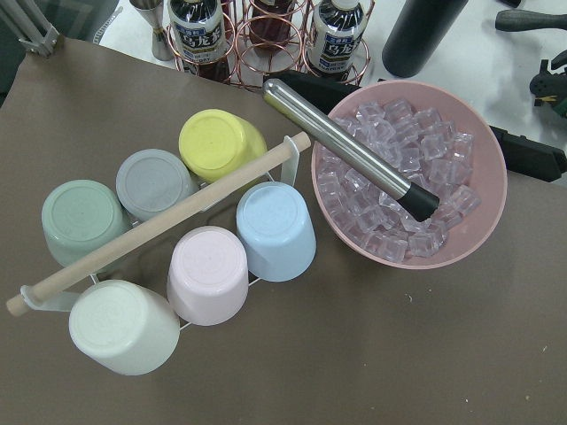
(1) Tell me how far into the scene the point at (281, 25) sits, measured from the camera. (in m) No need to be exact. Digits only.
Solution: 0.58
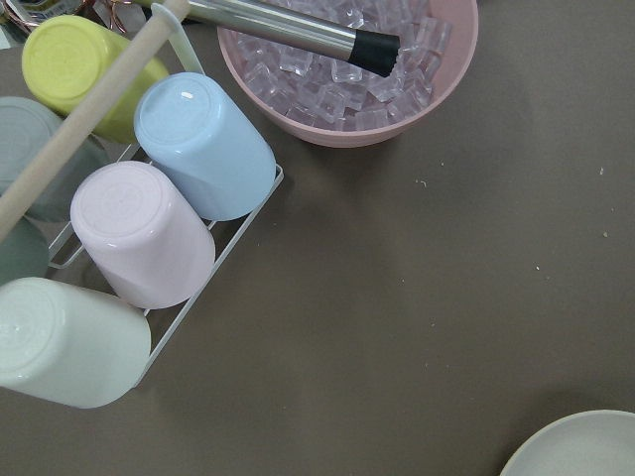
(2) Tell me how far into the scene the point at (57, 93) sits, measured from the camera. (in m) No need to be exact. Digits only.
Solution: 0.27
